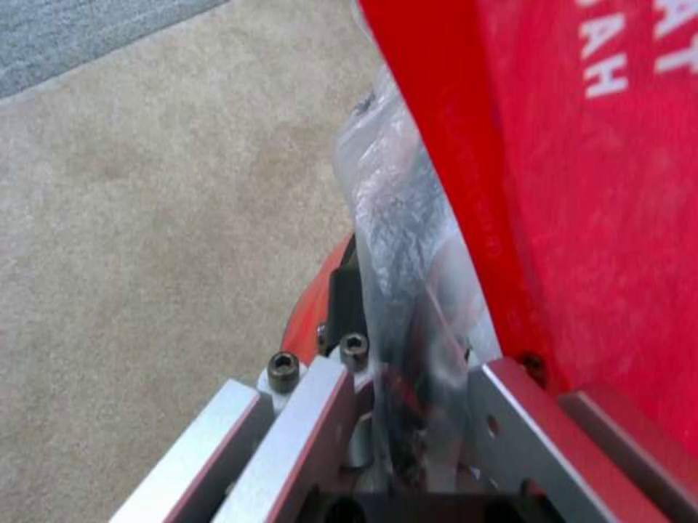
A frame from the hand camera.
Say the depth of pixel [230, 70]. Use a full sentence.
The estimated depth of pixel [230, 70] from the camera is 62.4 centimeters.
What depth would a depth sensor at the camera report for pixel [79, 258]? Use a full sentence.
In camera coordinates, pixel [79, 258] has a depth of 39.5 centimeters.
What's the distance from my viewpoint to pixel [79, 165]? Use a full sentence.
The depth at pixel [79, 165] is 44.5 centimeters.
